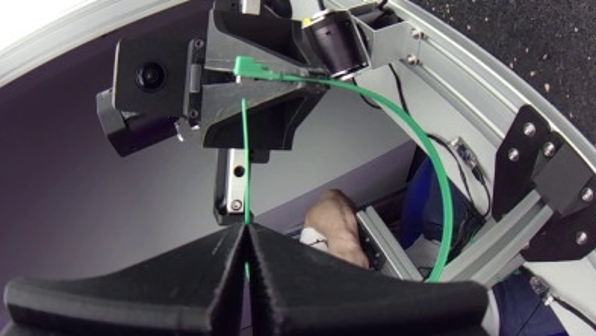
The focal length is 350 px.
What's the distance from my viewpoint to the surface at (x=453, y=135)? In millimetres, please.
The surface at (x=453, y=135) appears at a camera distance of 459 mm.
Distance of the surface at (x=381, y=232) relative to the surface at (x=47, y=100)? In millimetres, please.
Between the surface at (x=47, y=100) and the surface at (x=381, y=232), the distance is 1907 mm.
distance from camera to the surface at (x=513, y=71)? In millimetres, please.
The image puts the surface at (x=513, y=71) at a depth of 302 mm.
